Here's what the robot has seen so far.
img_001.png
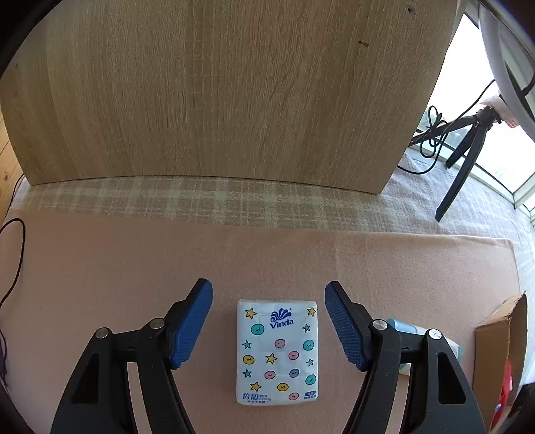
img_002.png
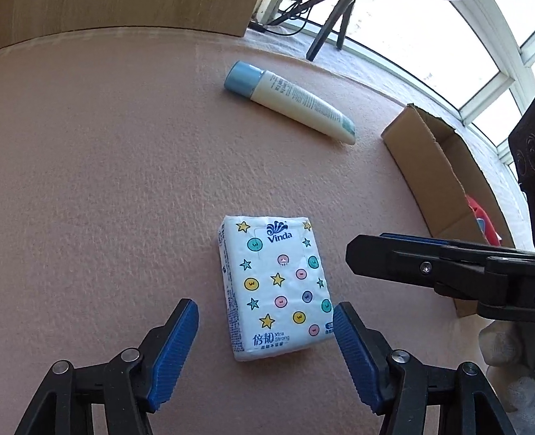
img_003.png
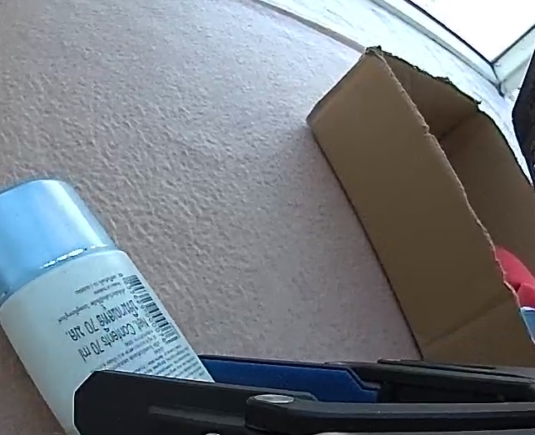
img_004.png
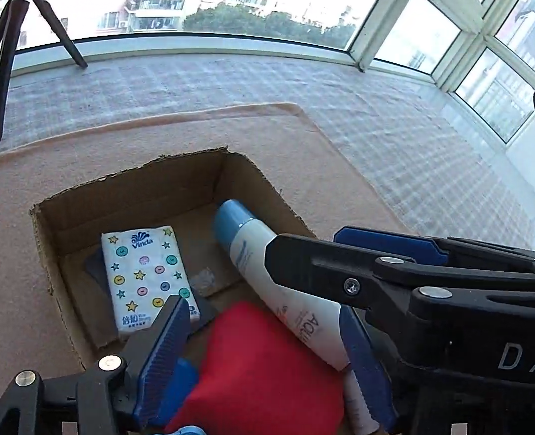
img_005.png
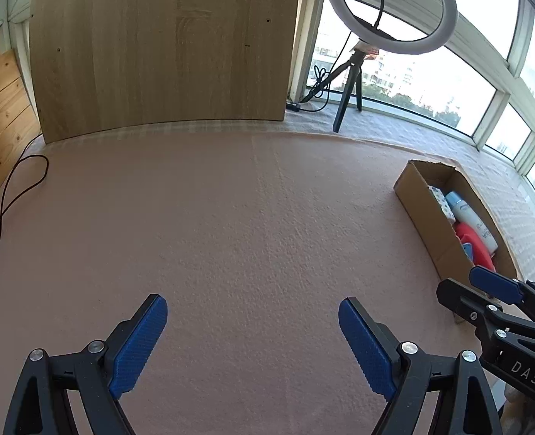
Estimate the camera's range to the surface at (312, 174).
Its depth is about 36.2 cm.
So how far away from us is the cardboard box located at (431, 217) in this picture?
28.8 cm or so.
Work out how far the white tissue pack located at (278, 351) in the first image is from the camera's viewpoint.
Roughly 11.0 cm.
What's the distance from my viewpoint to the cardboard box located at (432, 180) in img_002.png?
24.4 cm.
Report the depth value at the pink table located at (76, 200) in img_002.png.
Somewhere near 12.9 cm.
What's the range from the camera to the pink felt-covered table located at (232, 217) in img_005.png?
Depth: 28.7 cm.
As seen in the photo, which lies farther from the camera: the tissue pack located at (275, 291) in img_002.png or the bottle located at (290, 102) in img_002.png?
The bottle is deeper.
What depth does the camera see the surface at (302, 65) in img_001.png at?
Its depth is about 11.3 cm.
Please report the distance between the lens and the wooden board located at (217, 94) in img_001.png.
13.0 cm from the camera.
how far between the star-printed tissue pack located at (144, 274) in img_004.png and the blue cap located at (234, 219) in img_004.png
8.3 cm or so.
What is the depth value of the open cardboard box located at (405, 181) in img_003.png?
25.9 cm.
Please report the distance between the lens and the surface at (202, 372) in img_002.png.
Around 11.4 cm.
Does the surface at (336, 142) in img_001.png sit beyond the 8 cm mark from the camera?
yes
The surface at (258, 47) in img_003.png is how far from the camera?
Depth: 34.1 cm.
